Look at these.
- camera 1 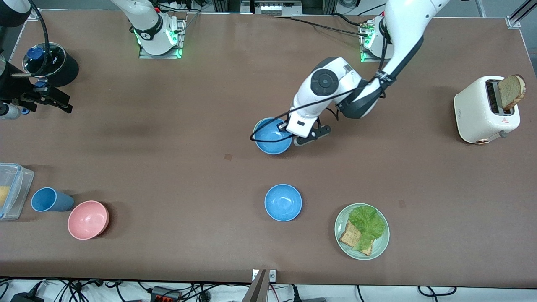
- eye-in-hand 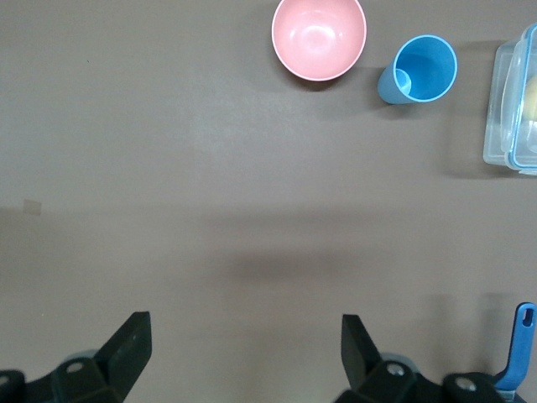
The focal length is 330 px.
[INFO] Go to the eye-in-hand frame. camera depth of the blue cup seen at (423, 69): 479mm.
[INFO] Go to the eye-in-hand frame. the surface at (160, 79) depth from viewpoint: 520mm.
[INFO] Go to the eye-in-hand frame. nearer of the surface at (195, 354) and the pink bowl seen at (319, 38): The pink bowl seen at (319, 38).
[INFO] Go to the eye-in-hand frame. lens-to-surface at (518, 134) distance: 467mm.
